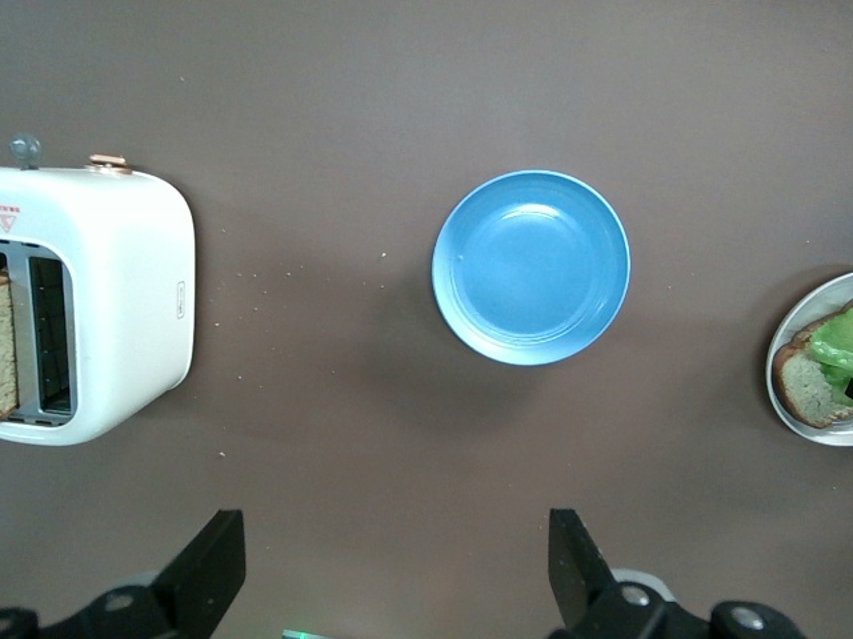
[request] How far does the hand need to go straight ahead to be even with the toaster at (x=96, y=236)? Tell me briefly.
[reply] Something like 23.1 centimetres.
[request] Identify whether the blue plate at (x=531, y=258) is left or right of the gripper in the image. Answer in a sentence.
[reply] The answer is right.
[request] Would a 82 centimetres advance of the TCP along its approach vector fall short of the blue plate? (Y/N)
[reply] N.
